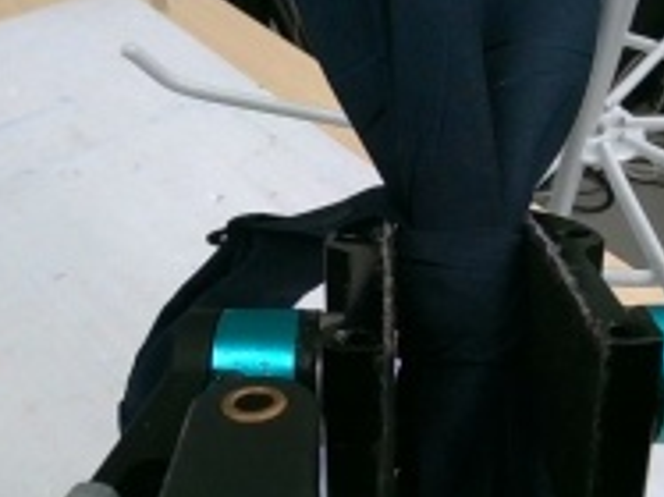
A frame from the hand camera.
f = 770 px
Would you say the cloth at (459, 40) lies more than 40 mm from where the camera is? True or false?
true

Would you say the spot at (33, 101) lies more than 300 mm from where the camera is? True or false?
true

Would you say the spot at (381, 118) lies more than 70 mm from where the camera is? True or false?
true

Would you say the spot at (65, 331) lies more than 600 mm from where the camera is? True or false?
false

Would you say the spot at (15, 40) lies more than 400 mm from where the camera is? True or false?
true

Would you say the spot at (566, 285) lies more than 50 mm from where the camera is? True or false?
true

